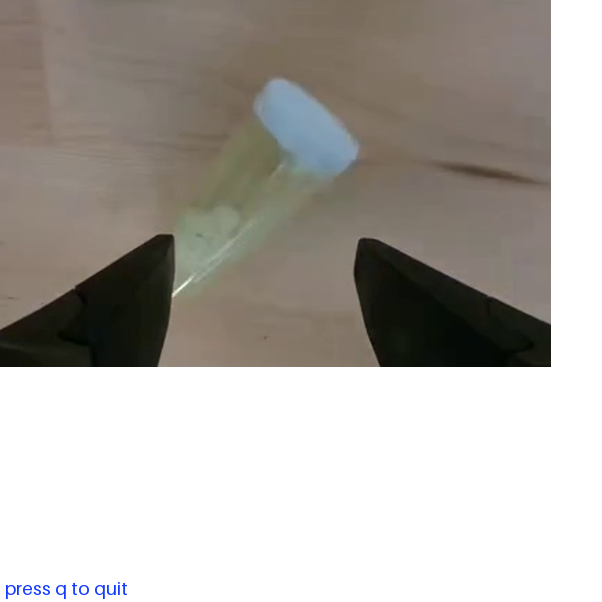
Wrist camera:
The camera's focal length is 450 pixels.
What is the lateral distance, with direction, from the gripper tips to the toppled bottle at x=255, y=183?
Left by 0.2 centimetres.
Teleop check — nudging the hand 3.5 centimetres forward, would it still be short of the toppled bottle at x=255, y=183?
Nope.
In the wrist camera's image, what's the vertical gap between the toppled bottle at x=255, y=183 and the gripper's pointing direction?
Up by 1.1 centimetres.
